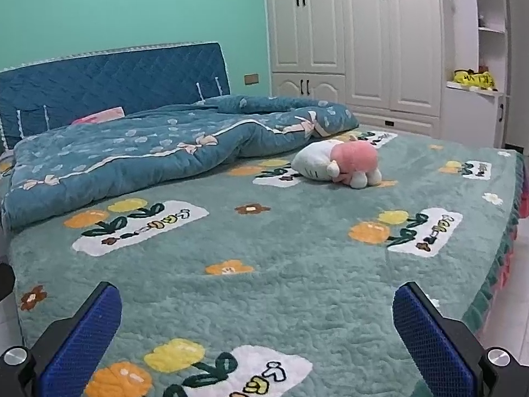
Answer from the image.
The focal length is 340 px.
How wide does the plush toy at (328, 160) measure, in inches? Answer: 4.6 inches.
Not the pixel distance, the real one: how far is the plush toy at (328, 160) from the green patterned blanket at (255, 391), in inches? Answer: 28.2 inches.
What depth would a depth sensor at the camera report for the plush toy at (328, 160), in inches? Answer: 37.1 inches.
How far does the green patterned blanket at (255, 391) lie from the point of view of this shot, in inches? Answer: 13.3 inches.
